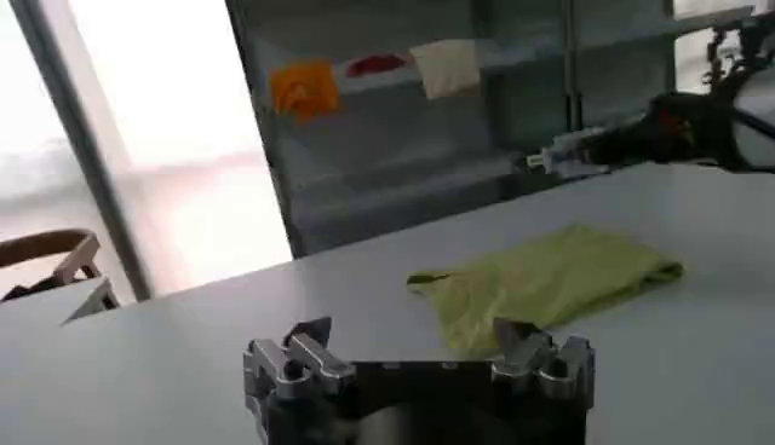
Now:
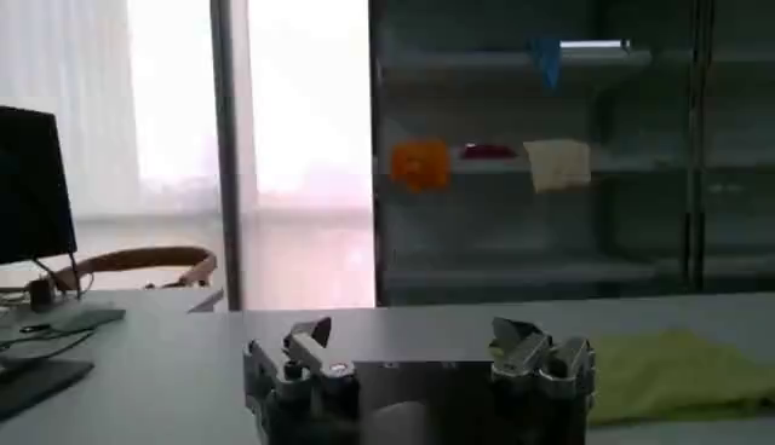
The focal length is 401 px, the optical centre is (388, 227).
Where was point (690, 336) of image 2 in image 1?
[585, 227]
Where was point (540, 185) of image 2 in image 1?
[433, 92]
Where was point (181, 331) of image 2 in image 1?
[61, 348]
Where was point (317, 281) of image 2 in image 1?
[224, 233]
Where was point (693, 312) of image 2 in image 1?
[583, 199]
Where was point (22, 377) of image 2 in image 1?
out of view
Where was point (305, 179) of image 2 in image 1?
[179, 125]
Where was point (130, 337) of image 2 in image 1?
out of view
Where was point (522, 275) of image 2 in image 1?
[429, 186]
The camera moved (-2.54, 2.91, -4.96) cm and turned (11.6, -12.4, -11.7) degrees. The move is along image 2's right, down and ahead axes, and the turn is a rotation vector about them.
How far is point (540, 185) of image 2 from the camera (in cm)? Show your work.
Same point in image 1: (433, 92)
Lens distortion: small
Without the rotation = (433, 92) rotated by (-11.6, 12.4, 11.7) degrees = (539, 193)
Shift in y = 193 - 185 = 8 px, too small to triangulate
Estimated depth: about 126.3 cm
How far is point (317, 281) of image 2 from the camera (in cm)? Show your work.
Same point in image 1: (224, 233)
Lens distortion: small
Without the rotation = (224, 233) rotated by (-11.6, 12.4, 11.7) degrees = (310, 289)
Shift in y = 289 - 281 = 8 px, too small to triangulate
Estimated depth: about 186.9 cm
